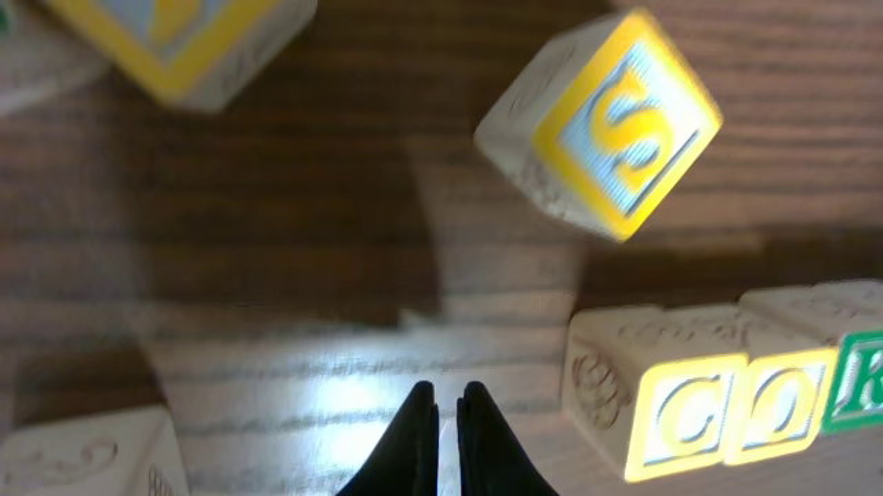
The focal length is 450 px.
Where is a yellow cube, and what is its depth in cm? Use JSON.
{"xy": [599, 126], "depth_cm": 7.8}
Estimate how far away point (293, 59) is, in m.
0.089
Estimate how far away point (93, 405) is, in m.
0.095
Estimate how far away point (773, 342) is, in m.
0.113
